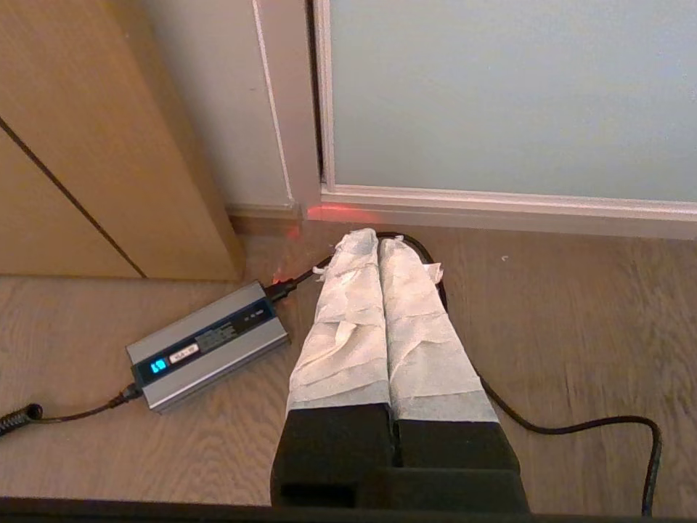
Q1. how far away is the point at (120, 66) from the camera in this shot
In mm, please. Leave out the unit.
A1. 376

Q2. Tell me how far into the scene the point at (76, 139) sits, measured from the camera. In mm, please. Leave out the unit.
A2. 458

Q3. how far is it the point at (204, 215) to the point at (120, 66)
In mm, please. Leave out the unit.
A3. 234

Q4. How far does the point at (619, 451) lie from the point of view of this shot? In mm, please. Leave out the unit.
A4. 692

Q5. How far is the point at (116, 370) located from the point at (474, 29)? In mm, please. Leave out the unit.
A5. 689

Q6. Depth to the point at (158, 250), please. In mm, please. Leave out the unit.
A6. 675

